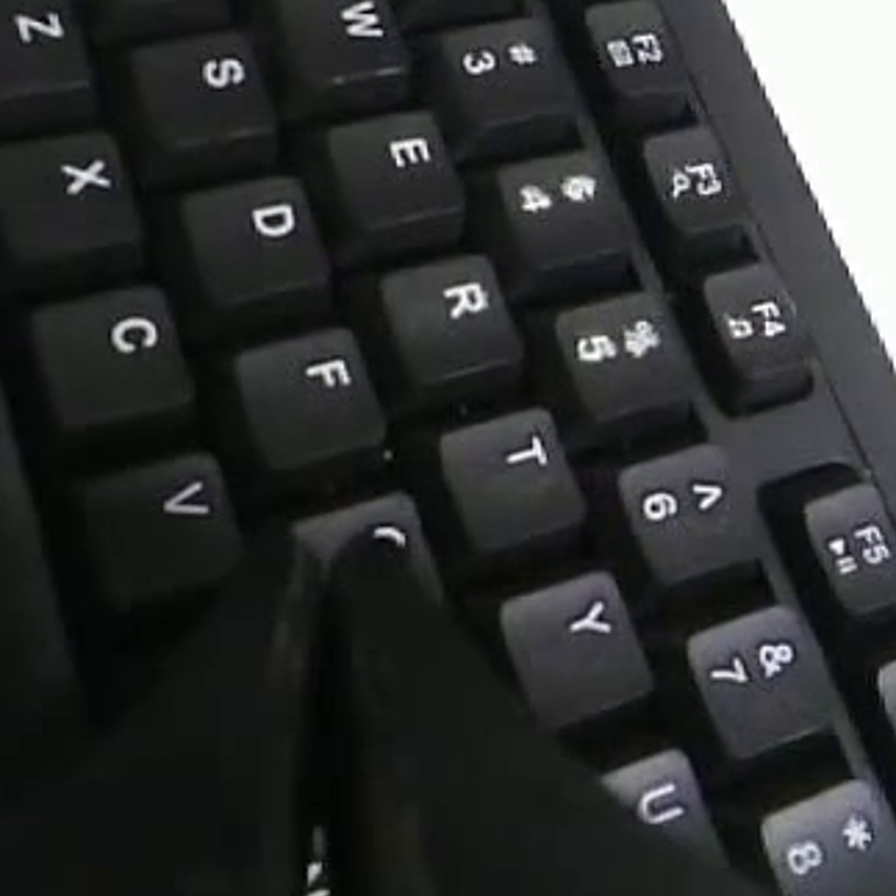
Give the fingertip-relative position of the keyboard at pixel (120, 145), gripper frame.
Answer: Left: 0.022 meters, up: 0.039 meters, forward: 0.049 meters.
